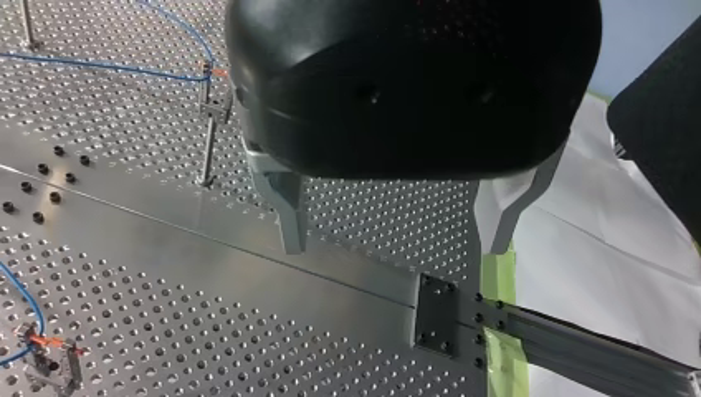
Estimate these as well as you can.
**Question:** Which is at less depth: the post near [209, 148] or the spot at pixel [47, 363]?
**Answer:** the spot at pixel [47, 363]

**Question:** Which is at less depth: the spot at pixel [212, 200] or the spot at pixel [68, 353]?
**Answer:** the spot at pixel [68, 353]

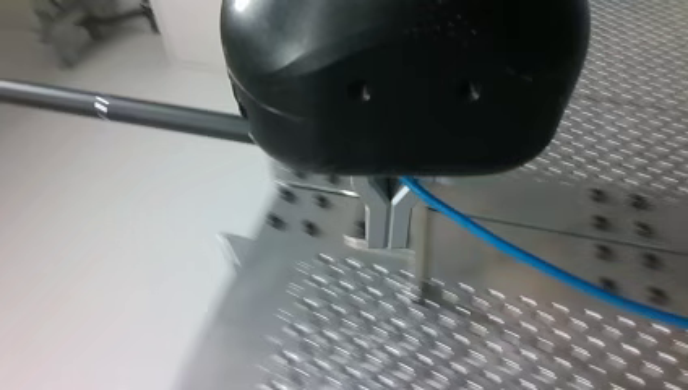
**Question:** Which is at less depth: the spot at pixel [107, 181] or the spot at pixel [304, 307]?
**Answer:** the spot at pixel [304, 307]

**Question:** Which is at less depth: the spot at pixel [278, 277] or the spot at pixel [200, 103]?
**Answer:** the spot at pixel [278, 277]

